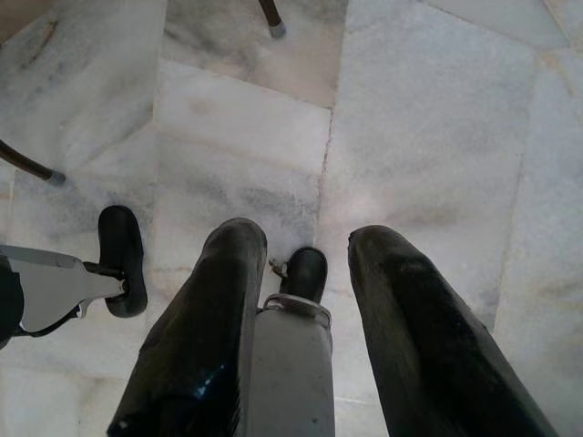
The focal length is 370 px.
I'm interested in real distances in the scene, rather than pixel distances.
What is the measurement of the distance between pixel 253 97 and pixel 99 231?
350 millimetres

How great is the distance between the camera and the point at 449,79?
2.026ft

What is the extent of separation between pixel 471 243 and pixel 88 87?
0.717 m

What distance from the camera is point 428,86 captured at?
61.8 cm

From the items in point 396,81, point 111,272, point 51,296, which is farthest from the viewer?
point 396,81

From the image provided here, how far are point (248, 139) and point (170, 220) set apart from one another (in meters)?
0.197

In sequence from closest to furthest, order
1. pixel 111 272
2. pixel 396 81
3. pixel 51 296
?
pixel 51 296
pixel 111 272
pixel 396 81

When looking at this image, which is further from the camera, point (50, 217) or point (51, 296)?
point (50, 217)

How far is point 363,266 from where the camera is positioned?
0.292ft

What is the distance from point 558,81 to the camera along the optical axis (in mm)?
616

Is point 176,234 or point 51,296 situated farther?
point 176,234

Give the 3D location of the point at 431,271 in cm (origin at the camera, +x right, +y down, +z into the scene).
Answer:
(2.7, 1.1, 7.1)

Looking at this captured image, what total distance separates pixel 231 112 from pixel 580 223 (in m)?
0.621

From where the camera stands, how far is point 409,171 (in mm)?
622

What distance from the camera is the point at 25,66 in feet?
2.142

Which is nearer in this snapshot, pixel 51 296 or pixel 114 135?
pixel 51 296

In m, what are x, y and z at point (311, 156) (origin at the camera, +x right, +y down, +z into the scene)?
(0.034, -0.099, 0.628)

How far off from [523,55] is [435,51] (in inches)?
5.76

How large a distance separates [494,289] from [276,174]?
1.383 ft

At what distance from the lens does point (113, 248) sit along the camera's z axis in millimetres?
614

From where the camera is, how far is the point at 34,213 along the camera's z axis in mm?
662

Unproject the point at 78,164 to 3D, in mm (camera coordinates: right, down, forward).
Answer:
(-378, -89, 653)

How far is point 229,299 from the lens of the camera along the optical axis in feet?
0.218
